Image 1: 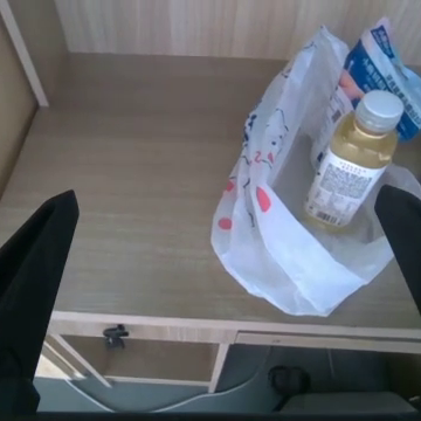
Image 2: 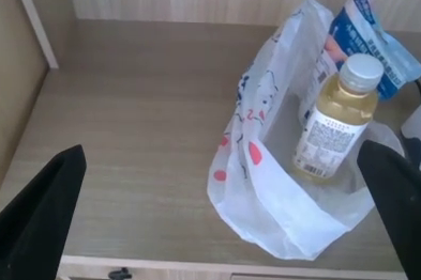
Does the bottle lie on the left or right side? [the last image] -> Right
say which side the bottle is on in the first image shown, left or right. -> Right
